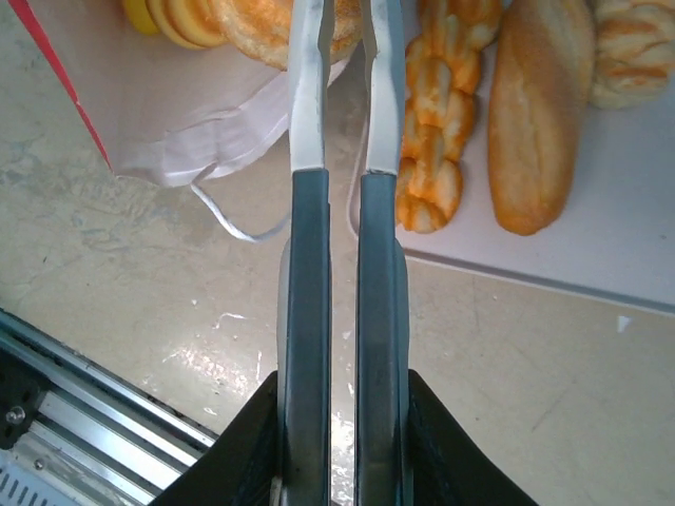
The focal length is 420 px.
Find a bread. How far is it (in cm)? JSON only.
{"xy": [544, 50], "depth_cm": 28.5}
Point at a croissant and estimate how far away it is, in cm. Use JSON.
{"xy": [458, 26], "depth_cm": 32.4}
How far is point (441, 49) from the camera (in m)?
0.33
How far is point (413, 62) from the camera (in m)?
0.33
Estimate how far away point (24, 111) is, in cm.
40.1
